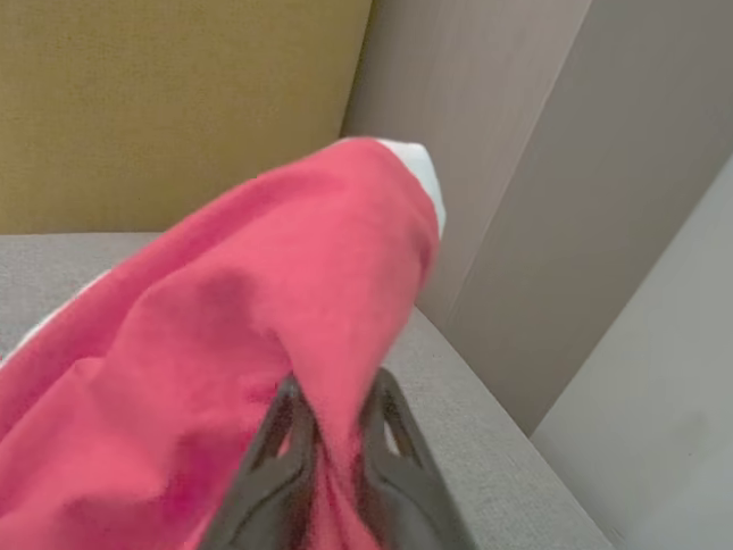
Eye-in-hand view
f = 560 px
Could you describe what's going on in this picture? A dark two-fingered gripper is pinching a bright pinkish-red cloth with some white showing at its edges. Behind it is a grey fabric surface with a mustard-yellow block-like object at the back and a plain grey-brown panel on the right.
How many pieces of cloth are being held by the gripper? The gripper is holding one piece of cloth.
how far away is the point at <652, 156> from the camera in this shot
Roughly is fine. 0.42 metres.
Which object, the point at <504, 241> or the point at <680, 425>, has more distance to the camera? The point at <680, 425>.
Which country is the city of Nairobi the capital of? Nairobi is the capital of Kenya.
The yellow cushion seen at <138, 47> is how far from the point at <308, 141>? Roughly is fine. 0.15 metres.
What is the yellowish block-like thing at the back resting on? It is resting on the grey fabric surface.
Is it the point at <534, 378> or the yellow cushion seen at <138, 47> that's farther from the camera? The point at <534, 378>.
